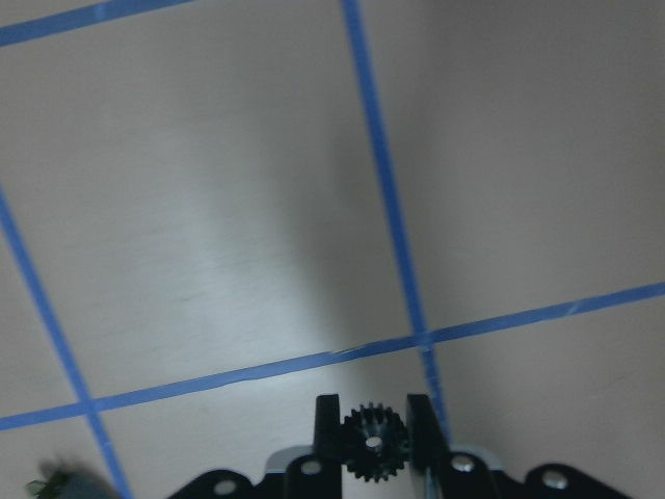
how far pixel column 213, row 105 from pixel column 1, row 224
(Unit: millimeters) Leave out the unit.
155
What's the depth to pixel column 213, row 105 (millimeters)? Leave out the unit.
288
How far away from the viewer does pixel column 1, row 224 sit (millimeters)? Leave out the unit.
303
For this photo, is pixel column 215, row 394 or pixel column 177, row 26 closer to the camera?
pixel column 177, row 26
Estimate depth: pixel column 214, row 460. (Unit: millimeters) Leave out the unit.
351
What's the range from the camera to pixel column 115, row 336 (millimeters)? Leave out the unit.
324
